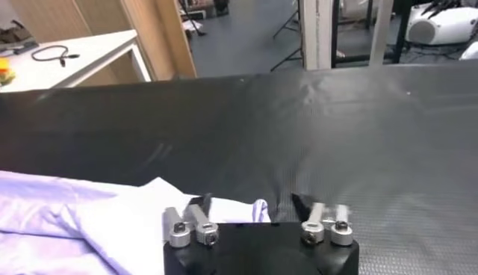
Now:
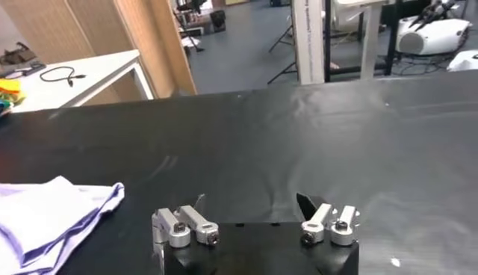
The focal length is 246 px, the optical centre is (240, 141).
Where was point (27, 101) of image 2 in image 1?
[16, 80]
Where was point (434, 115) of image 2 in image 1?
[464, 106]
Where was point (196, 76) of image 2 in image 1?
[197, 61]
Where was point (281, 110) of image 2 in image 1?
[289, 96]
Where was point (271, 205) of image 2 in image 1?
[277, 205]
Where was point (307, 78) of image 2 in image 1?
[313, 64]
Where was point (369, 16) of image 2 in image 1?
[380, 1]
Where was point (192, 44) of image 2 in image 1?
[193, 28]
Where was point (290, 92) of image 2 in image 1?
[298, 77]
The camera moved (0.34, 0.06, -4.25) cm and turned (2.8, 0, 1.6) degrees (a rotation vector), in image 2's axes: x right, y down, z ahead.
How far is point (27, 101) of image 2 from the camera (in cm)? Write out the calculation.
In image 1: (16, 80)
Lens distortion: small
Without the rotation = (16, 80) rotated by (-2.8, 0, -1.6) degrees = (17, 99)
Parallax in x = 17 − 27 = -10 px
Pixels from centre = 17 − 240 = -223 px
Depth = (focal length × move right − pixels from centre × move ahead) ÷ parallax = (246 × 0.34 − (-223) × (-4.25)) ÷ (-10) = (83.64 − 947.75) ÷ (-10) = -864.11 ÷ (-10) = 86.4 cm
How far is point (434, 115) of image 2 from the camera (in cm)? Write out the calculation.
In image 1: (464, 106)
Lens distortion: small
Without the rotation = (464, 106) rotated by (-2.8, 0, -1.6) degrees = (462, 112)
Parallax in x = 462 − 434 = 28 px
Pixels from centre = 462 − 240 = 222 px
Depth = (focal length × move right − pixels from centre × move ahead) ÷ parallax = (246 × 0.34 − 222 × (-4.25)) ÷ 28 = (83.64 − (-943.5)) ÷ 28 = 1027.14 ÷ 28 = 36.7 cm
